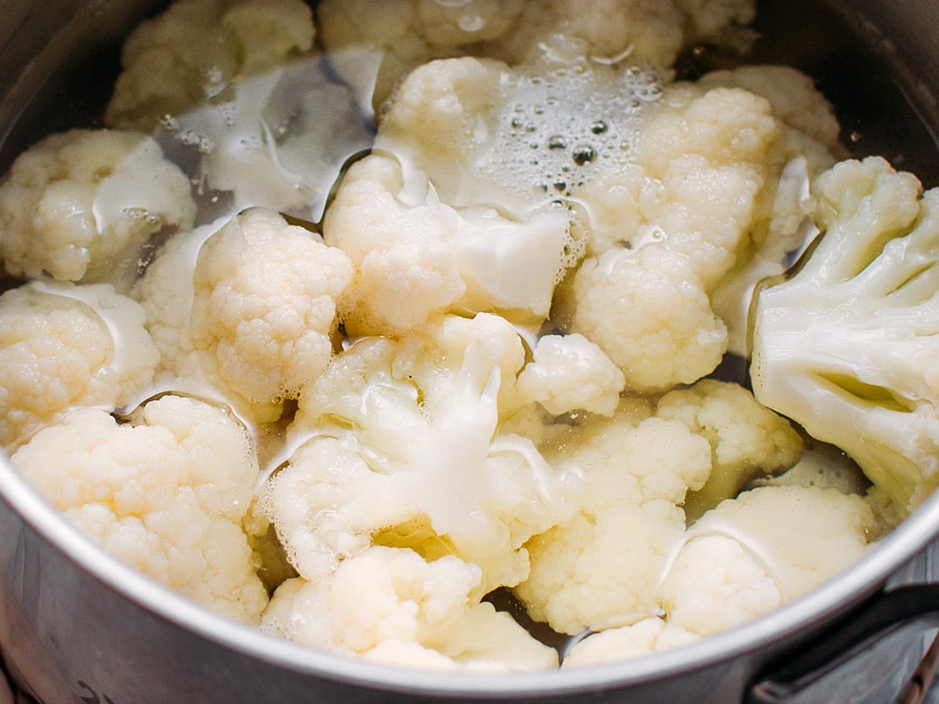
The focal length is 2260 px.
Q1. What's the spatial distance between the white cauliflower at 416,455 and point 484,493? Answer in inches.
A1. 0.6 inches

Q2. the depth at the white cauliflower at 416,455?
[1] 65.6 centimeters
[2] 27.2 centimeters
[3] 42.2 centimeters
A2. [3] 42.2 centimeters

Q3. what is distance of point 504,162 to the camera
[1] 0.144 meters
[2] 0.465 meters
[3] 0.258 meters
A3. [2] 0.465 meters

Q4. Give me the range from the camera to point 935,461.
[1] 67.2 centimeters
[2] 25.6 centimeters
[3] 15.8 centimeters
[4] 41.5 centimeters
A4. [4] 41.5 centimeters

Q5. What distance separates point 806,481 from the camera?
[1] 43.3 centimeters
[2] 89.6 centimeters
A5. [1] 43.3 centimeters

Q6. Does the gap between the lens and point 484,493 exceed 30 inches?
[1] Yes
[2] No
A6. [2] No

